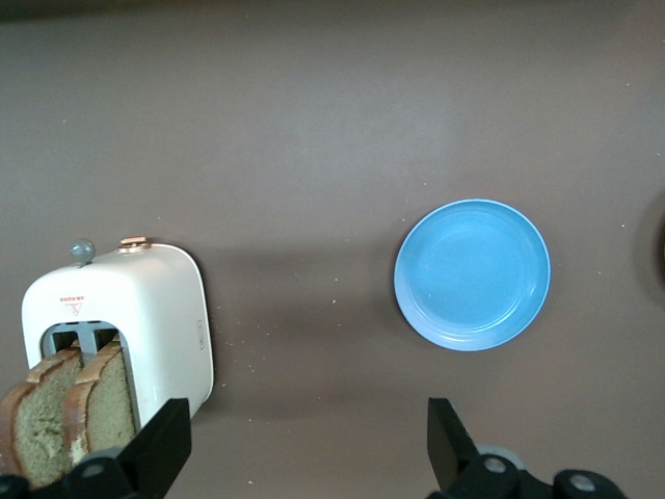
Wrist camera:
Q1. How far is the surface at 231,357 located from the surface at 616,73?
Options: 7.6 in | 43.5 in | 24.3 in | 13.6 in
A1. 24.3 in

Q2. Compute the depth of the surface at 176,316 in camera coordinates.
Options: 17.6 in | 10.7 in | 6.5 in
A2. 17.6 in

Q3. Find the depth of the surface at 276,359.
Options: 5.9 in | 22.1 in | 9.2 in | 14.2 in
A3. 22.1 in

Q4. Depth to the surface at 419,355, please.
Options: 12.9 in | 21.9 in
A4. 21.9 in

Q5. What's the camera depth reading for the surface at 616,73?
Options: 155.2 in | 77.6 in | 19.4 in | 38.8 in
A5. 19.4 in

